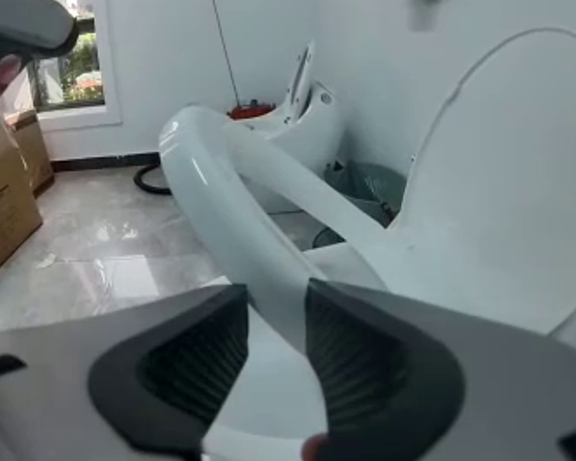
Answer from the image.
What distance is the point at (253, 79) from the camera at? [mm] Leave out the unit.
1561
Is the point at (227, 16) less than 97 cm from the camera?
No.
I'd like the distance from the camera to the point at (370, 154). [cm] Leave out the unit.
124.4
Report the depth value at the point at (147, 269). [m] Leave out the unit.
0.997
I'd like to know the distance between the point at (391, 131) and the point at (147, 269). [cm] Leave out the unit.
116.2
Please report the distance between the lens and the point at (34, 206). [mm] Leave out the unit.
1040
